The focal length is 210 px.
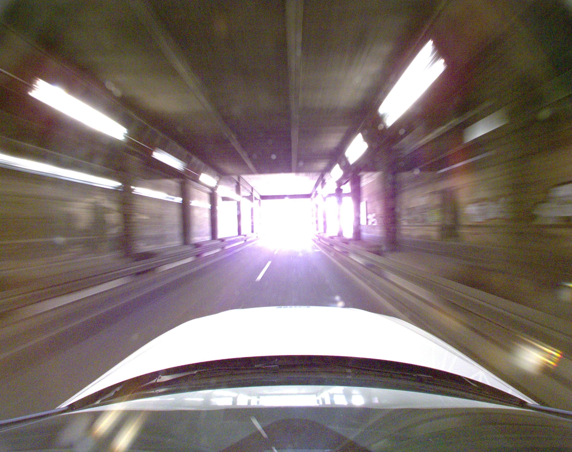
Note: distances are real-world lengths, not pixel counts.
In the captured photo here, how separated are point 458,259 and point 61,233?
50.1ft

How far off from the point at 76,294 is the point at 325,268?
258 inches

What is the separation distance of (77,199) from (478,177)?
19852mm

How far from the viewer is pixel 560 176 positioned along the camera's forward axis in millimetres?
7148

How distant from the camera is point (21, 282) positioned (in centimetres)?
357

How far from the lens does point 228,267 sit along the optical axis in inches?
330

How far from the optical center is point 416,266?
4041mm

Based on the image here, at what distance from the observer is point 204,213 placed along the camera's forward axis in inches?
1038

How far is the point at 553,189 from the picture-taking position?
735 cm

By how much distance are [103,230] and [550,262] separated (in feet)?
63.3

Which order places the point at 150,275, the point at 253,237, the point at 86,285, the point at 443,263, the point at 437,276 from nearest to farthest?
1. the point at 437,276
2. the point at 443,263
3. the point at 86,285
4. the point at 150,275
5. the point at 253,237

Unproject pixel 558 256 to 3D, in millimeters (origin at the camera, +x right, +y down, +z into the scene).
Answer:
(8684, 1008, 6925)

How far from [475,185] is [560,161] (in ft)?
11.0

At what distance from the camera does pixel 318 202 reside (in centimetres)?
2365

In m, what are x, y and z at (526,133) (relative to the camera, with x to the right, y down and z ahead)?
(2.97, -1.13, 2.69)

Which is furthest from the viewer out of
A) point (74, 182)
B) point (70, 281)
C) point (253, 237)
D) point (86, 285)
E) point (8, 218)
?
point (253, 237)

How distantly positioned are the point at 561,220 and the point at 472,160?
15.1 ft

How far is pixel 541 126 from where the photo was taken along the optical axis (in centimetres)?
261

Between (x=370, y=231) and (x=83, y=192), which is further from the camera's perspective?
(x=370, y=231)

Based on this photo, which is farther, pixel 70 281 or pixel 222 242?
pixel 222 242

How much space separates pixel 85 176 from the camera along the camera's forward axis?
10870mm

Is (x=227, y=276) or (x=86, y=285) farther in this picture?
(x=227, y=276)

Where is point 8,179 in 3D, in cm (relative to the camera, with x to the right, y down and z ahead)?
(-1082, -172, 824)
